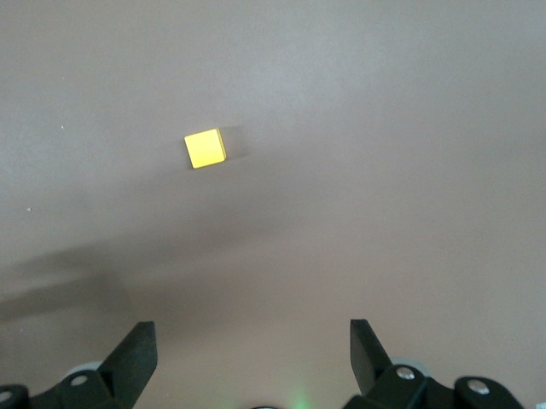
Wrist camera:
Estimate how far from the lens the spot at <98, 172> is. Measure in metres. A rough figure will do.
0.55 m.
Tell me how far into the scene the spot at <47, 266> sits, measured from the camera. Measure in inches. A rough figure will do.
23 in.
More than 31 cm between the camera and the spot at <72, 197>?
Yep.
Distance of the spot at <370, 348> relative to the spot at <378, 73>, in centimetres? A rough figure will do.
51 cm.
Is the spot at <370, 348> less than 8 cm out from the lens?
Nope.
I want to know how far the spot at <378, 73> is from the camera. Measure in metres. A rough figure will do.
0.53 m.
